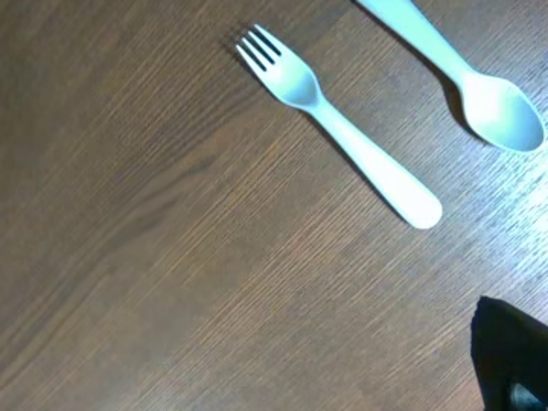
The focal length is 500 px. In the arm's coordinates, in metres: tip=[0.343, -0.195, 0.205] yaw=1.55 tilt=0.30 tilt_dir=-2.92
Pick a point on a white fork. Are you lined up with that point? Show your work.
White fork: at (279, 67)
Spot straight below the gripper: (236, 156)
Error right in the image: about 0.025 m
Error up in the image: about 0.055 m
Image right, in the arm's axes = (cos(yaw), sin(yaw)) = (cos(1.55), sin(1.55)) = (0.021, 1.000)
Image up, in the arm's axes = (-sin(yaw), cos(yaw)) = (-1.000, 0.021)
Move = error right * image right + error up * image up = 0.025 * (0.021, 1.000) + 0.055 * (-1.000, 0.021) = (-0.054, 0.026) m
Target = tip + move = (0.343, -0.195) + (-0.054, 0.026) = (0.289, -0.169) m
Distance to move = sqrt((-0.054)^2 + 0.026^2) = 0.060 m
Lined up (within 0.02 m)? 0.060 >= 0.02, so no
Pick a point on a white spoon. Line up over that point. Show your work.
White spoon: at (503, 117)
Spot straight below the gripper: (236, 156)
Error right in the image: about 0.153 m
Error up in the image: about 0.026 m
Image right, in the arm's axes = (cos(yaw), sin(yaw)) = (cos(1.55), sin(1.55)) = (0.021, 1.000)
Image up, in the arm's axes = (-sin(yaw), cos(yaw)) = (-1.000, 0.021)
Move = error right * image right + error up * image up = 0.153 * (0.021, 1.000) + 0.026 * (-1.000, 0.021) = (-0.023, 0.154) m
Target = tip + move = (0.343, -0.195) + (-0.023, 0.154) = (0.320, -0.041) m
Distance to move = sqrt((-0.023)^2 + 0.154^2) = 0.156 m
Already lined up (within 0.02 m)? 0.156 >= 0.02, so no
